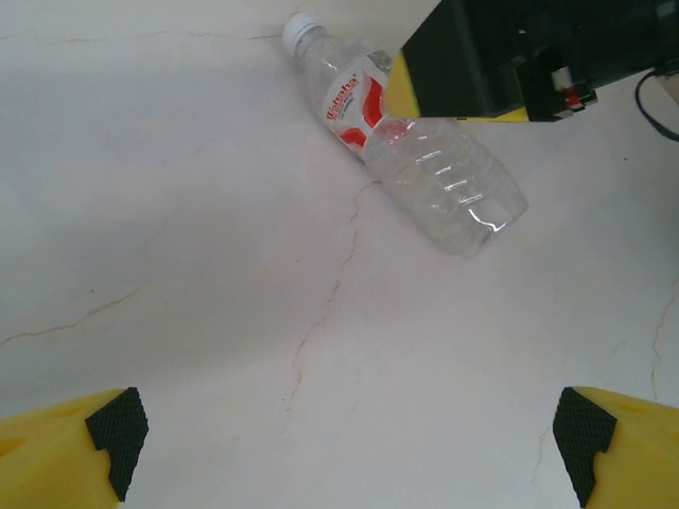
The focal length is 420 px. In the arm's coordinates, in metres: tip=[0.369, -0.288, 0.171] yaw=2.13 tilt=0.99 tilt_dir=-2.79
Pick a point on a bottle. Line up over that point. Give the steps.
Bottle: pixel (420, 153)
Spot straight below the gripper: (263, 454)
Gap right in the picture: about 0.093 m
Gap up in the picture: about 0.198 m
Picture right, in the arm's axes = (cos(yaw), sin(yaw)) = (cos(2.13), sin(2.13)) = (-0.531, 0.848)
Picture up, in the arm's axes = (-sin(yaw), cos(yaw)) = (-0.848, -0.531)
Move = gap right * picture right + gap up * picture up = 0.093 * (-0.531, 0.848) + 0.198 * (-0.848, -0.531) = (-0.217, -0.026) m
Target = tip + move = (0.369, -0.288) + (-0.217, -0.026) = (0.152, -0.314) m
Distance to move = sqrt((-0.217)^2 + (-0.026)^2) = 0.219 m
Lined up before the move (within 0.02 m)? 0.219 >= 0.02, so no
